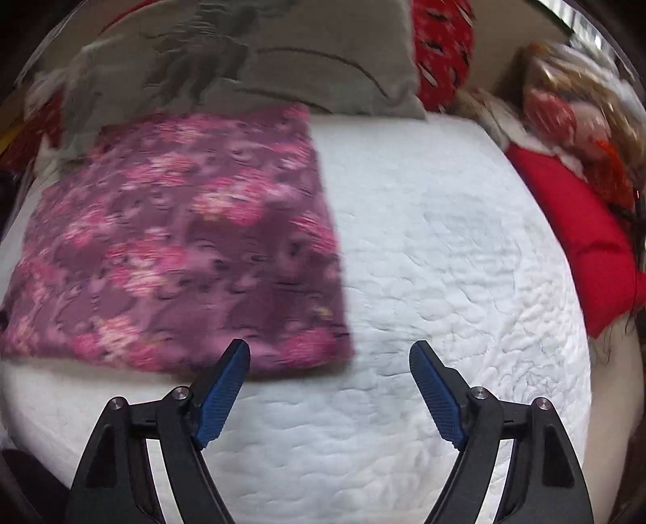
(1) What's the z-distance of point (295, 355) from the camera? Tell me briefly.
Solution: Around 5.2 inches.
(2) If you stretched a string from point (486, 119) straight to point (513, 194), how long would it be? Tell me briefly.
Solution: Best guess: 13.9 inches.
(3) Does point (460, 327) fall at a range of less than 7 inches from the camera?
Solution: yep
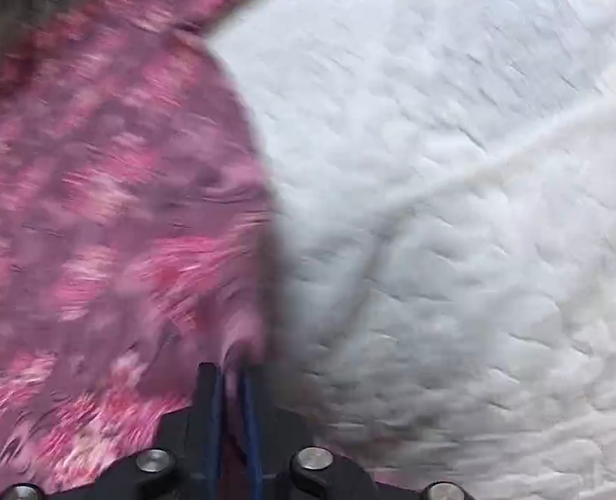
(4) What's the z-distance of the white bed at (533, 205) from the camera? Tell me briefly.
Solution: Around 5.5 inches.
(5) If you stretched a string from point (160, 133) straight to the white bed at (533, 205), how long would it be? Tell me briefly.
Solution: Best guess: 7.7 inches.
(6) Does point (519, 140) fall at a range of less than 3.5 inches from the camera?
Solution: nope
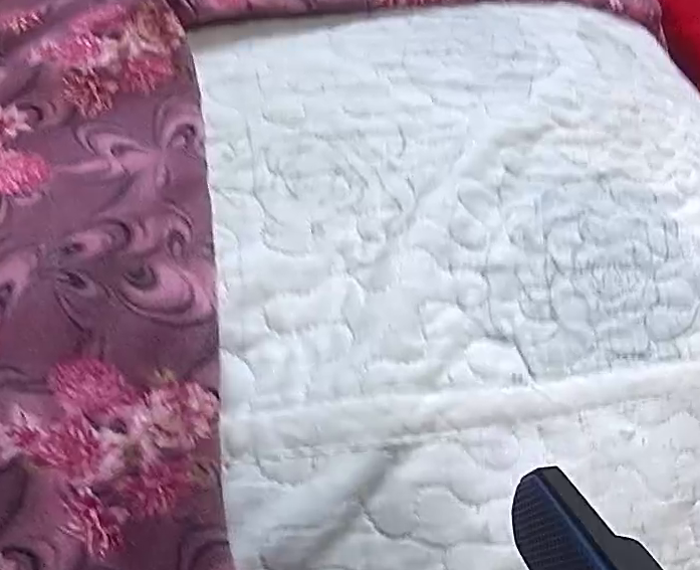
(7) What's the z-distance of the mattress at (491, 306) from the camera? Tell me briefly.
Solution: Around 9.4 inches.
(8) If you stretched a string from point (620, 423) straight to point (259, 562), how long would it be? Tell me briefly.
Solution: Best guess: 5.8 inches.
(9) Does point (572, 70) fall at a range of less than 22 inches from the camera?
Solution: yep
